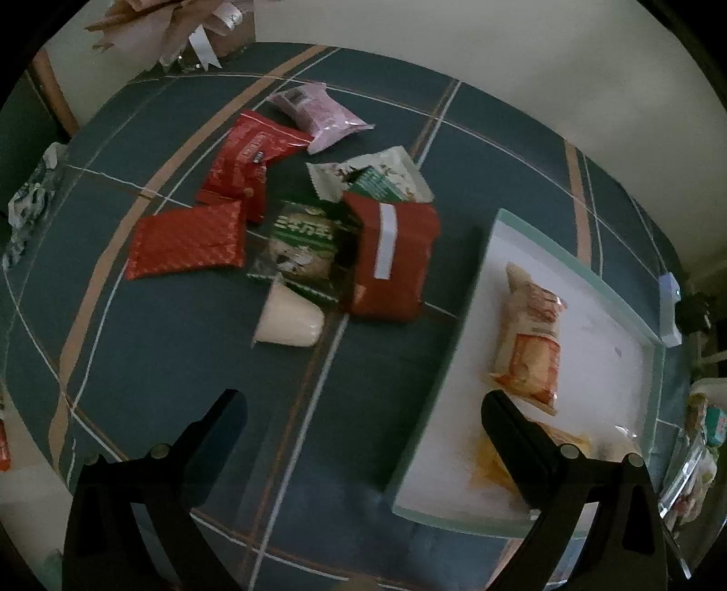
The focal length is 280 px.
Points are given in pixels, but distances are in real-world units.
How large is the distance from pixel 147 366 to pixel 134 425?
50 millimetres

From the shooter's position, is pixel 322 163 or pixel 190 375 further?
pixel 322 163

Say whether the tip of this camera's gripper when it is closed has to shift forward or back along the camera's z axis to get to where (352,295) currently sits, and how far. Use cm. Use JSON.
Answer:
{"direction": "forward", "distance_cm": 3.9}

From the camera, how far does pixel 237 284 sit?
0.183m

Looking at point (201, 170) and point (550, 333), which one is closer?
point (550, 333)

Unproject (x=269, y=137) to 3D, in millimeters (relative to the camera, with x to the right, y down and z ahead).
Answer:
(-69, -129, 170)

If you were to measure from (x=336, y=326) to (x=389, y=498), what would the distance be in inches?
4.59

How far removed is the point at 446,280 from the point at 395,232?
75 millimetres

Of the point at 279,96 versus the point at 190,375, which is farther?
the point at 279,96

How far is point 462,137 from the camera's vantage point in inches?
9.80

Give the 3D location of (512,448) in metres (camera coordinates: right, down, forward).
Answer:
(0.051, 0.046, 0.077)

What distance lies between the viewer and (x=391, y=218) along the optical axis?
0.470 feet

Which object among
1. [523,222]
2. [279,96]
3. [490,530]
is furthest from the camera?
[279,96]

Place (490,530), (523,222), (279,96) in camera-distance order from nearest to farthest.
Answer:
(490,530)
(523,222)
(279,96)

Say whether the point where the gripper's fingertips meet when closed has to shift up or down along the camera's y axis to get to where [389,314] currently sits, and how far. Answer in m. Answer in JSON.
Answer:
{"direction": "up", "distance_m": 0.033}

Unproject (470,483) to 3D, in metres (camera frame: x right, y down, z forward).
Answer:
(0.077, 0.122, 0.161)

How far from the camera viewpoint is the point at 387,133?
9.34 inches

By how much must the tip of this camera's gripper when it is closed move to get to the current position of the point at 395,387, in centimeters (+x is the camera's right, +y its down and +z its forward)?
(2.2, 1.4, 4.6)

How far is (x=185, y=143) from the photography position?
21.6 centimetres

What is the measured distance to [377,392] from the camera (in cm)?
17.5

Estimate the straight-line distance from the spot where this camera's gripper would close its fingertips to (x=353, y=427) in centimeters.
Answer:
5.3

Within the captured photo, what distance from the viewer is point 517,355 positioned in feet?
0.515

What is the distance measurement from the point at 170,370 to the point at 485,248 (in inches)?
9.49

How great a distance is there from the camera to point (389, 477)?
160 millimetres

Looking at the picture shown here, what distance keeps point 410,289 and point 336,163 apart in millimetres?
122

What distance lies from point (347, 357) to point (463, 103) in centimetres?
34.7

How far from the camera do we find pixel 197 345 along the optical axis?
6.65 inches
